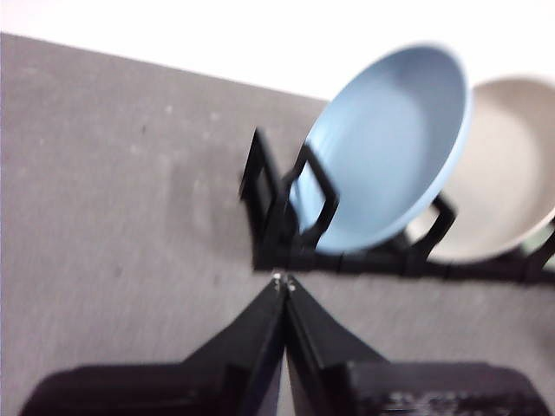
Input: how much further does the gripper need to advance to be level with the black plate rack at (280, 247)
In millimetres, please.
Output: 189 millimetres.
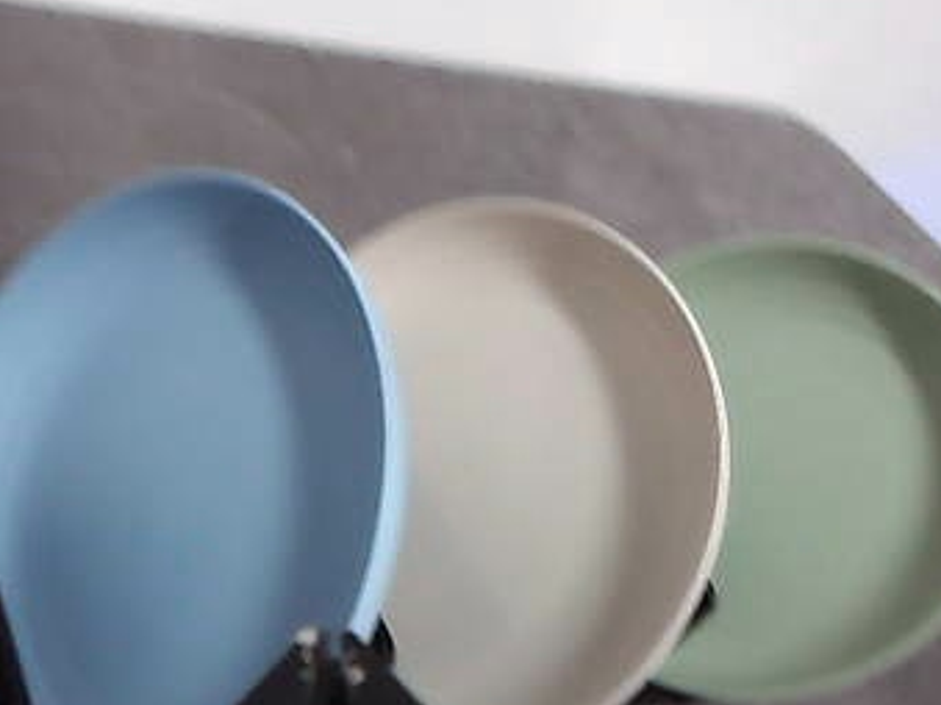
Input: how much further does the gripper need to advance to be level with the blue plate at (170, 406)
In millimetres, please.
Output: 258 millimetres.
